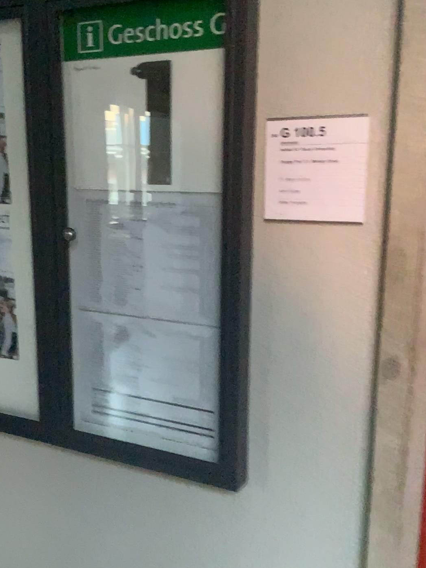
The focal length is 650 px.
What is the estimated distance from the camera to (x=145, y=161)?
4.97ft

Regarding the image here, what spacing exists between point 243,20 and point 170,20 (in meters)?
0.20

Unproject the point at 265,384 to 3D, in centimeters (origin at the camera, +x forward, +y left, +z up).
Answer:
(147, -12, -23)

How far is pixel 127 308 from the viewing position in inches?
62.9

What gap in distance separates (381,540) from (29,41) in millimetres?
1402

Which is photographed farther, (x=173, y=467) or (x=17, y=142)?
(x=17, y=142)

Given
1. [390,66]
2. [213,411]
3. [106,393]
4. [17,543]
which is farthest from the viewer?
[17,543]

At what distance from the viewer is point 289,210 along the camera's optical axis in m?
1.38

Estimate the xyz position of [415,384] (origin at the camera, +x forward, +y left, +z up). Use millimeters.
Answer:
(1331, -407, -203)

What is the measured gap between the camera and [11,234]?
1736 mm

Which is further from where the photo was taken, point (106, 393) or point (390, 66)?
point (106, 393)

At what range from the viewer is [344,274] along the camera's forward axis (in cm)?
136

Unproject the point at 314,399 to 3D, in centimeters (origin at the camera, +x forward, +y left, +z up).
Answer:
(143, -22, -25)

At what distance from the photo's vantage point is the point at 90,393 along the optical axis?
1.68m

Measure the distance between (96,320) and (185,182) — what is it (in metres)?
0.43

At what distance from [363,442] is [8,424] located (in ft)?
3.20

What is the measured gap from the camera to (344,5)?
4.16 ft

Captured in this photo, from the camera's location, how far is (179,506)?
1636 mm

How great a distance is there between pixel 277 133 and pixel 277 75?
117mm

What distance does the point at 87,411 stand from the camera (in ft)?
5.56

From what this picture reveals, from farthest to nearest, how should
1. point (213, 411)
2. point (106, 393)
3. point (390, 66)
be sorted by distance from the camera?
point (106, 393) > point (213, 411) > point (390, 66)

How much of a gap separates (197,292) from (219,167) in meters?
0.29
